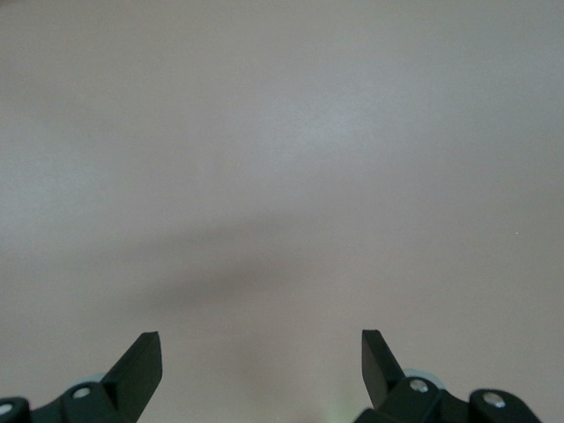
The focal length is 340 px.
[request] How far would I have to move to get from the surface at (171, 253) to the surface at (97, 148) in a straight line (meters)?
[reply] 0.235
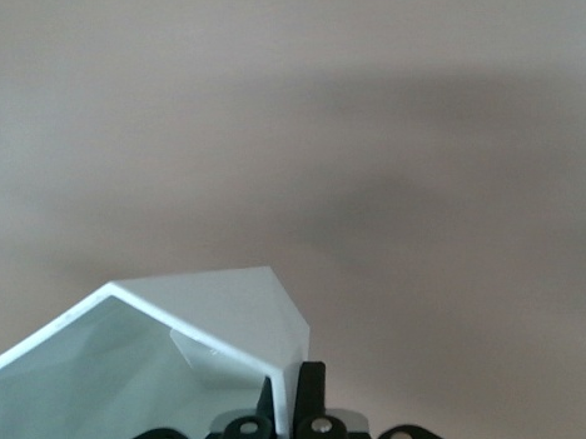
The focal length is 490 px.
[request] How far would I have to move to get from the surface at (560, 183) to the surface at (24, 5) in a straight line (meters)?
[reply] 0.570
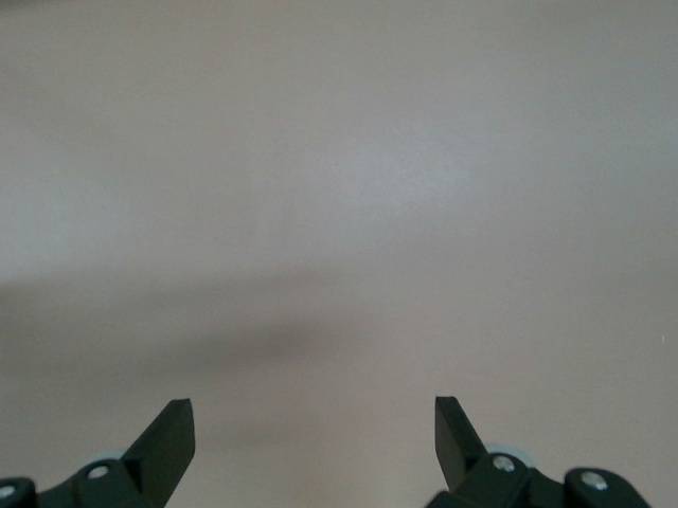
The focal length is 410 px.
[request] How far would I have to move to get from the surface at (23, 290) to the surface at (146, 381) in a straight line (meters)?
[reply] 0.223
